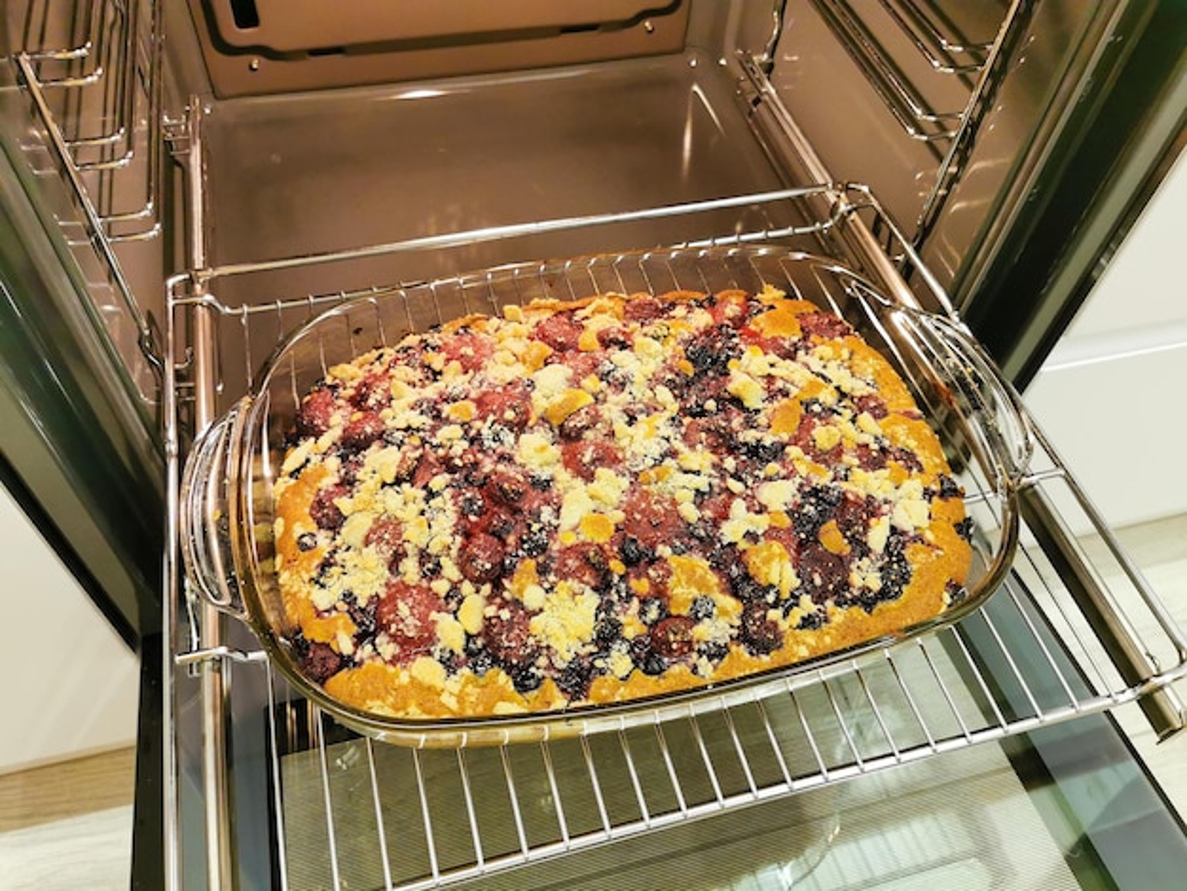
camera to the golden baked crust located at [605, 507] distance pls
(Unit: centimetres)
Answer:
~70.6 centimetres.
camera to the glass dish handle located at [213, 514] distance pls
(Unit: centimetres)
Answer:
~67.2 centimetres.
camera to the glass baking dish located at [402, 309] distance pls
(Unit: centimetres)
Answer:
~80.8 centimetres.
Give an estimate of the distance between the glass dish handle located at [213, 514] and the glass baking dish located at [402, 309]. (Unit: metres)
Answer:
~0.182 metres.
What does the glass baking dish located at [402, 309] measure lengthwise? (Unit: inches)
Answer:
~16.1 inches.
